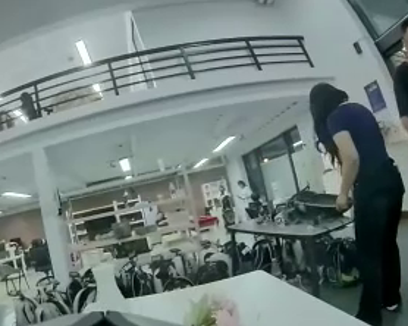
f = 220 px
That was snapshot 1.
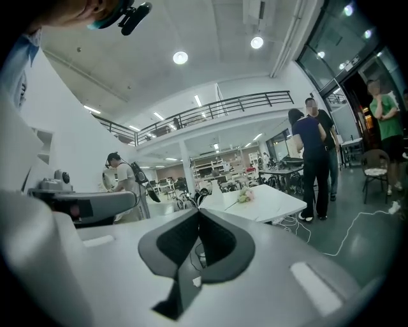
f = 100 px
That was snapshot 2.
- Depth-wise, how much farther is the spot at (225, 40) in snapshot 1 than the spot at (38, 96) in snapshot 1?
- 3.3 feet.
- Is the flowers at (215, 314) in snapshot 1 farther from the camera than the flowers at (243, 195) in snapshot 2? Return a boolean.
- False
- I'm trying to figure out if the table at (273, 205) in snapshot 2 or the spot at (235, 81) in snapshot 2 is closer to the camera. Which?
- The table at (273, 205) in snapshot 2.
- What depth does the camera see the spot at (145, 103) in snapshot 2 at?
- 13.4 feet.
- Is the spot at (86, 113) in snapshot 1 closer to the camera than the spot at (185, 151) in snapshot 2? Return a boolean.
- True
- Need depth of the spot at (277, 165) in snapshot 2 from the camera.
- 5.1 feet.
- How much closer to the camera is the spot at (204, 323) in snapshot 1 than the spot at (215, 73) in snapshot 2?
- 9.8 feet.
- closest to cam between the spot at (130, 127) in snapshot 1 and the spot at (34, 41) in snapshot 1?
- The spot at (130, 127) in snapshot 1.
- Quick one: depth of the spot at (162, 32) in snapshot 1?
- 12.9 feet.
